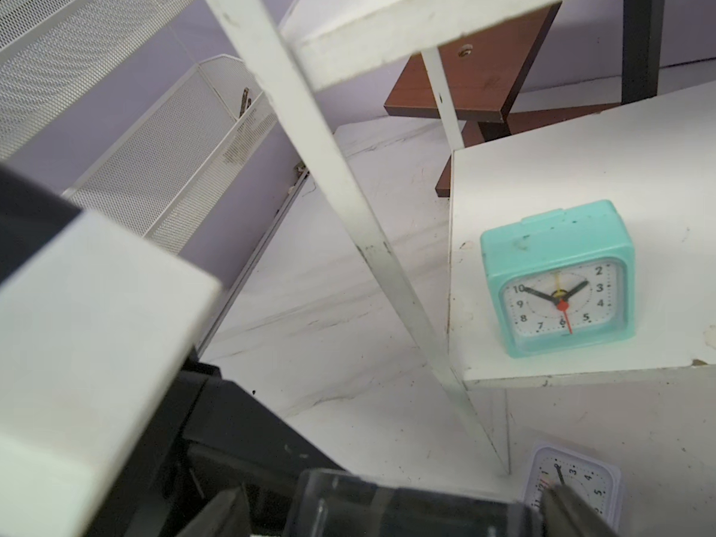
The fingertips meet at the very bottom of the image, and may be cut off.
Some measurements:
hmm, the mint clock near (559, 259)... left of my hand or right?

right

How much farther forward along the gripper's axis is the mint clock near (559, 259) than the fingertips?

roughly 91 mm

